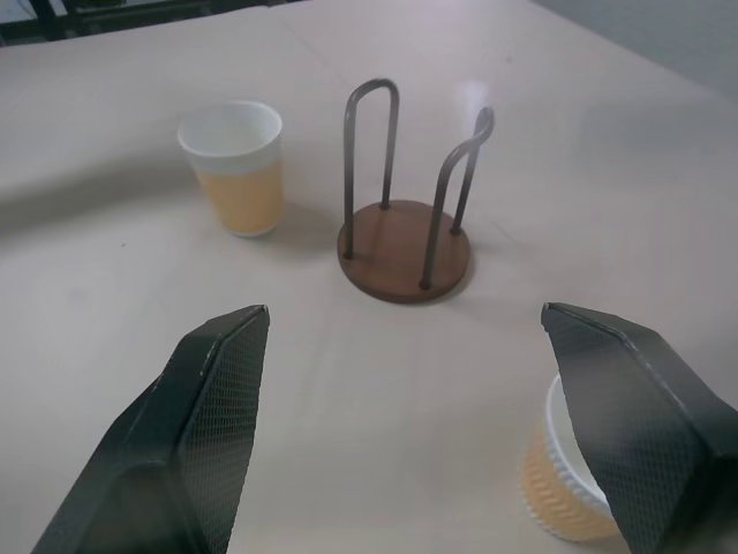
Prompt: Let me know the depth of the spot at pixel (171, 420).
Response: 6.2 cm

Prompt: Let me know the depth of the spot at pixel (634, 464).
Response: 7.0 cm

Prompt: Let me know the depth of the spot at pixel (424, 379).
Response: 29.1 cm

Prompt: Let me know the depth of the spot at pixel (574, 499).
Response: 20.2 cm

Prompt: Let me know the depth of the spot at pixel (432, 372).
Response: 29.4 cm

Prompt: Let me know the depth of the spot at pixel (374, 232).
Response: 36.7 cm

